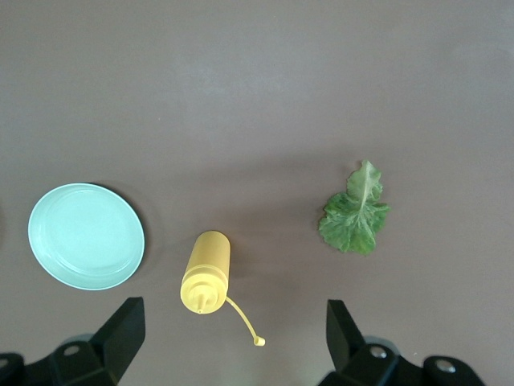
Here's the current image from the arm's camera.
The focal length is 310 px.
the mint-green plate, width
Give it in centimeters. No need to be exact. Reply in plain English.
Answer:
20 cm wide.
